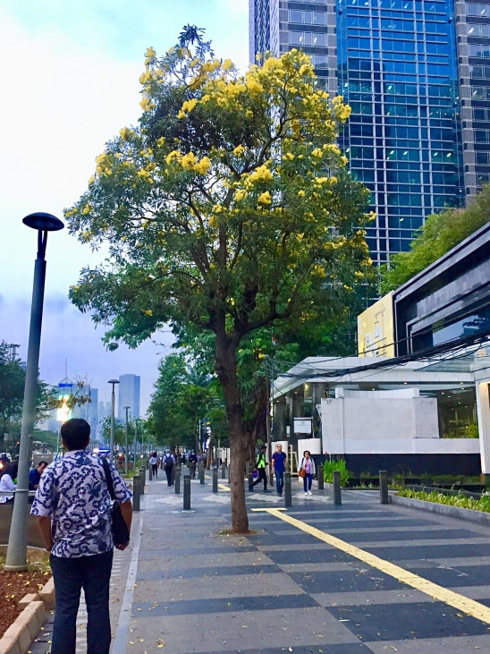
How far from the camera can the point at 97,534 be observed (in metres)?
4.76

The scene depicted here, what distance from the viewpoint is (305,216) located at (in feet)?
41.1

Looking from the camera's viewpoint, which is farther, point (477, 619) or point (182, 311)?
point (182, 311)

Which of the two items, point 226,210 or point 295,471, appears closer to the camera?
point 226,210

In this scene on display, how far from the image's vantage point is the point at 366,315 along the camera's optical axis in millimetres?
49646

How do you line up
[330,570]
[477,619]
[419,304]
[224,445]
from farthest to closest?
[224,445] > [419,304] > [330,570] > [477,619]

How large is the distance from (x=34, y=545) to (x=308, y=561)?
15.6 ft

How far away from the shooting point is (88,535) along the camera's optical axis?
474cm

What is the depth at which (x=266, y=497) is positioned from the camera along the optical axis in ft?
72.4

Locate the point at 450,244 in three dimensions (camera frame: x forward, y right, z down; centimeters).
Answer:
(5336, 1601, -641)

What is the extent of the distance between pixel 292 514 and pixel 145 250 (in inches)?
288

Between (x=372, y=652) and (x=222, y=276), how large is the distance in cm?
880

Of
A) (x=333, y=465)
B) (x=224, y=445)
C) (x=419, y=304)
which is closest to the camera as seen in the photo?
(x=333, y=465)

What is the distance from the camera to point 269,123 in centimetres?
1378

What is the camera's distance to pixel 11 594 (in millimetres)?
7369

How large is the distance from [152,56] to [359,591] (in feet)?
35.9

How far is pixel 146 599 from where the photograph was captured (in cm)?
758

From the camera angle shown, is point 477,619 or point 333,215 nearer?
point 477,619

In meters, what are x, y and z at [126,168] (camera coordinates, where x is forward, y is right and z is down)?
(12.95, -2.22, -2.97)

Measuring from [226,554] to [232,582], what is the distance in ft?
7.11

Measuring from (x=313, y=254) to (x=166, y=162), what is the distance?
327 centimetres

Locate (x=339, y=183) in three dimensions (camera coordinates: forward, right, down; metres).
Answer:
(13.17, 1.81, -2.74)

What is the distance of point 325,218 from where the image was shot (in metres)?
12.9
